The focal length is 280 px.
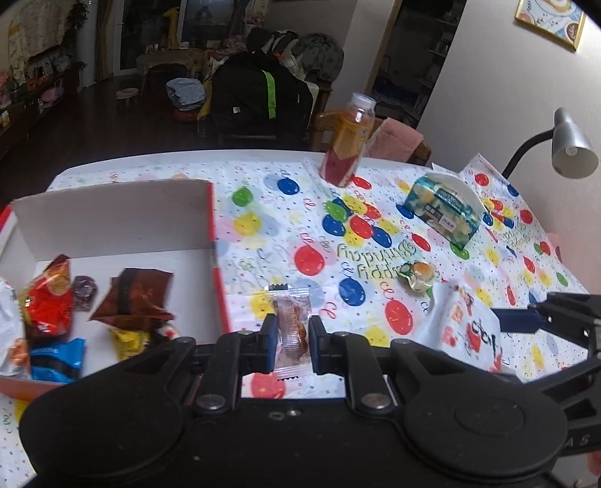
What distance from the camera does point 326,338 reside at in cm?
11.2

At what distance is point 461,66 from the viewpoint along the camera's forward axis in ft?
2.755

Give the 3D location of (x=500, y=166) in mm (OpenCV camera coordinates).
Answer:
(771, -335, 800)

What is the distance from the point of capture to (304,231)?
0.428m

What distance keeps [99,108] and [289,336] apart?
3.425 m

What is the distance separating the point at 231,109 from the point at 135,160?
54.10 inches

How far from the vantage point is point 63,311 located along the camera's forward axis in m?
0.218

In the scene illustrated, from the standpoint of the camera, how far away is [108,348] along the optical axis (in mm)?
239

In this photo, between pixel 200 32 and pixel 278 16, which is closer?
pixel 278 16

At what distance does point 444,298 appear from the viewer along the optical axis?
0.520ft

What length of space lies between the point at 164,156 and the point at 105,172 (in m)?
0.125

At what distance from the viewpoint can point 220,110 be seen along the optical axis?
1.598m

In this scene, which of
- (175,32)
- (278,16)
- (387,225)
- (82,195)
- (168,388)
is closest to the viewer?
(168,388)

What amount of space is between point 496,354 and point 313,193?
0.410 meters

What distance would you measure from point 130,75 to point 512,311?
4973 mm

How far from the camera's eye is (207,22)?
305.1 centimetres

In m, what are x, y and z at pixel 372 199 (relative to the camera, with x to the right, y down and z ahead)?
(0.153, -0.110, 0.533)

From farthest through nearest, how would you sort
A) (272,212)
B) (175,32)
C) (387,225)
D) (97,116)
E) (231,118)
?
(175,32)
(97,116)
(231,118)
(387,225)
(272,212)

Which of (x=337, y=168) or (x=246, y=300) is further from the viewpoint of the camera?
(x=337, y=168)

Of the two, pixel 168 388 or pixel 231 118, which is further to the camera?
pixel 231 118

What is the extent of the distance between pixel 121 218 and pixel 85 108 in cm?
335.8

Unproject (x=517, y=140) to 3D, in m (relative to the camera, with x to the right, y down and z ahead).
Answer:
(0.802, -0.417, 0.707)

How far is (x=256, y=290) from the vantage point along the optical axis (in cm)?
33.6
